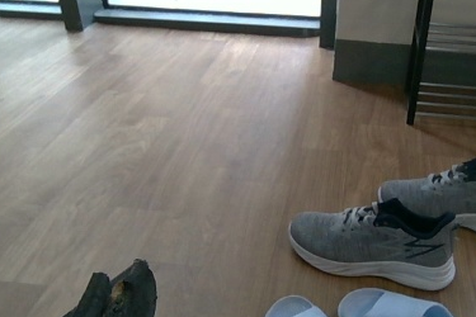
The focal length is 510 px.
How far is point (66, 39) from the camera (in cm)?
171.7
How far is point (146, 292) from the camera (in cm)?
9.5
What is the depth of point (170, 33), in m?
1.789
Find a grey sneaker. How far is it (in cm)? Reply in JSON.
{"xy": [382, 240], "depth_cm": 73.9}
